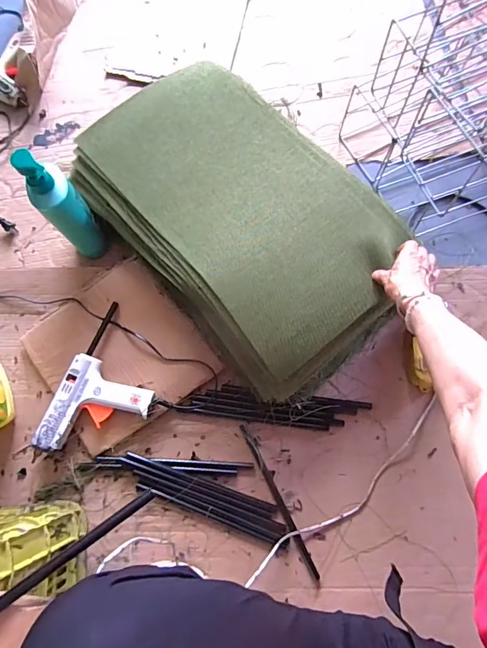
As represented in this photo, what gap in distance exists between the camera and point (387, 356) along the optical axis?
0.753 m

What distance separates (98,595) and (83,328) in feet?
1.836

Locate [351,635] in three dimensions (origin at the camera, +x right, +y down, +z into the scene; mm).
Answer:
(99, 286, 380)

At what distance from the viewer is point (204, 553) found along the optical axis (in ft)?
2.215

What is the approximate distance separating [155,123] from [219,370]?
47.0 cm

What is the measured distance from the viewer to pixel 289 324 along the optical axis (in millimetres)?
642

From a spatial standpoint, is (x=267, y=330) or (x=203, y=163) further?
(x=203, y=163)

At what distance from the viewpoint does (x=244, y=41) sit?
0.969 meters

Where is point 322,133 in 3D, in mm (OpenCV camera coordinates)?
(169, -412, 893)

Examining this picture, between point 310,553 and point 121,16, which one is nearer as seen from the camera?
point 310,553

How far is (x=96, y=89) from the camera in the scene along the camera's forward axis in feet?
3.103

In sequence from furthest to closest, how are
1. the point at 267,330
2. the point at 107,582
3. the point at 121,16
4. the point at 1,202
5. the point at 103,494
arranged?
the point at 121,16 > the point at 1,202 > the point at 103,494 > the point at 267,330 > the point at 107,582

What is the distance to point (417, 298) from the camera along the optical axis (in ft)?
1.678

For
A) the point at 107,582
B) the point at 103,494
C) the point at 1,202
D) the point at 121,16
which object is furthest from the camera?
the point at 121,16

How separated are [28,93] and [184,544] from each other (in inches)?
38.72

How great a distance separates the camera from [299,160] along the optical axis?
0.721 meters

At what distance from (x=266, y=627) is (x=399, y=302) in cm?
38.6

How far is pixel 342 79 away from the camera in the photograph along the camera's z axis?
2.974 feet

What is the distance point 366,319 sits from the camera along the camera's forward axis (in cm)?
66.3

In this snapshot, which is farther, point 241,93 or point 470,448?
point 241,93

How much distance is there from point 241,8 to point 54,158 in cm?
58.1

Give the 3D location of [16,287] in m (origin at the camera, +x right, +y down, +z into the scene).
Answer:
(-0.430, -0.068, 0.784)

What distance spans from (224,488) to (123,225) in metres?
0.486
